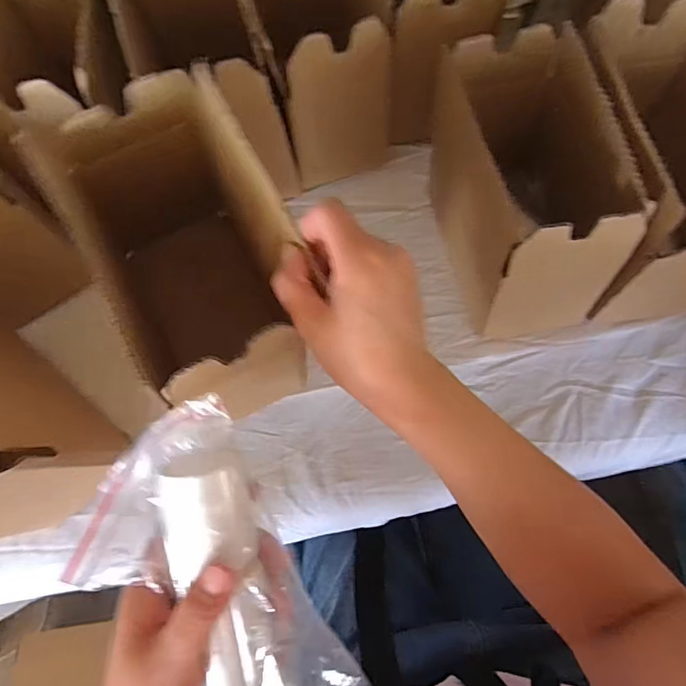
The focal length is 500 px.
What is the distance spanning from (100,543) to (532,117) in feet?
1.598

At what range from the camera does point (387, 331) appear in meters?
0.266

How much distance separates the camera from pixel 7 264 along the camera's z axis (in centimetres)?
46.3

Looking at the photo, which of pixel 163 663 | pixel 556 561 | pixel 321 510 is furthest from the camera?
pixel 321 510

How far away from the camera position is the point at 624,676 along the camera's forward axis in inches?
10.15

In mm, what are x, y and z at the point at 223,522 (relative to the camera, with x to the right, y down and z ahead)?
(-59, 91, 244)

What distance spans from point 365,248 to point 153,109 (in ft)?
0.611

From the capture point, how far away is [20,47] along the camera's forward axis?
0.539 meters

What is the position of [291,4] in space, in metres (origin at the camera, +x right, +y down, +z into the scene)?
(-0.050, -0.337, 0.549)

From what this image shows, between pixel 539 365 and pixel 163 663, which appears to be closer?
pixel 163 663

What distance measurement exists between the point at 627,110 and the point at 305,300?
26.2cm

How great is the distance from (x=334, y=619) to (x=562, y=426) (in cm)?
30.6

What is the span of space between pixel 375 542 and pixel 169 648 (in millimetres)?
369

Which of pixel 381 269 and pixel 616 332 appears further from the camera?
pixel 616 332

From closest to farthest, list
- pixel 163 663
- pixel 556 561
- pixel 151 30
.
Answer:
pixel 163 663 → pixel 556 561 → pixel 151 30

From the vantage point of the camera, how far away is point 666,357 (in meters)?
0.465

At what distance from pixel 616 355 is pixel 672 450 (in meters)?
0.103

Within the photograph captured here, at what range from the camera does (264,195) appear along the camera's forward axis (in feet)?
1.033

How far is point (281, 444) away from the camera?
18.02 inches

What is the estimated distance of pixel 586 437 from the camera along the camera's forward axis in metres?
0.445

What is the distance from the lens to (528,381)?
0.463 metres

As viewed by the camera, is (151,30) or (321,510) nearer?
(321,510)

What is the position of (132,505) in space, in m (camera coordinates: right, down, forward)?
(-0.116, 0.093, 0.276)
